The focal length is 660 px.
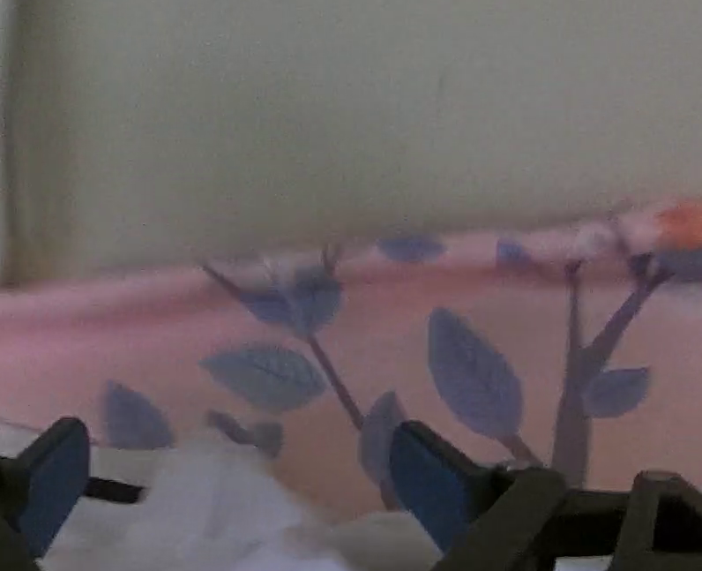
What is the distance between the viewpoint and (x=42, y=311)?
250 mm

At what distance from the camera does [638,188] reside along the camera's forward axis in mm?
225

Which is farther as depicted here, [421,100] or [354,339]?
[354,339]

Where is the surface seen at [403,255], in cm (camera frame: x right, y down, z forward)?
(1.9, -1.1, 23.8)

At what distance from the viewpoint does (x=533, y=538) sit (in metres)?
0.077

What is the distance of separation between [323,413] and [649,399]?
11.6 centimetres

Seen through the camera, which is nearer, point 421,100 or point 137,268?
point 421,100

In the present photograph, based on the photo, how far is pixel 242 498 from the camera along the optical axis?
210mm

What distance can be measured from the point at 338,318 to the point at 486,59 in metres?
0.105

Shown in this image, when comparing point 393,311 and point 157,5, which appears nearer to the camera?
point 157,5

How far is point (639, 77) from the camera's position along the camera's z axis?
0.194 metres

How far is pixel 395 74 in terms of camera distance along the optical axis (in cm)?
19.2

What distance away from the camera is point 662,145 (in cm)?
21.2

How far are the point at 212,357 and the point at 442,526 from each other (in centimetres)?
15.1

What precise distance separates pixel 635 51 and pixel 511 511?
162 millimetres

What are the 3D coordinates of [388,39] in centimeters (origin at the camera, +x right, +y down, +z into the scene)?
(1.3, -7.1, 18.3)

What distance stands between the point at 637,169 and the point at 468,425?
0.109 metres

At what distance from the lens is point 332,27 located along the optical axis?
0.589 feet

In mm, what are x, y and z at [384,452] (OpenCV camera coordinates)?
(12, 56, 218)

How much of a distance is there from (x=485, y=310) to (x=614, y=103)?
8.5 cm

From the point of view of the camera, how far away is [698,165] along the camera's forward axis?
0.219 m
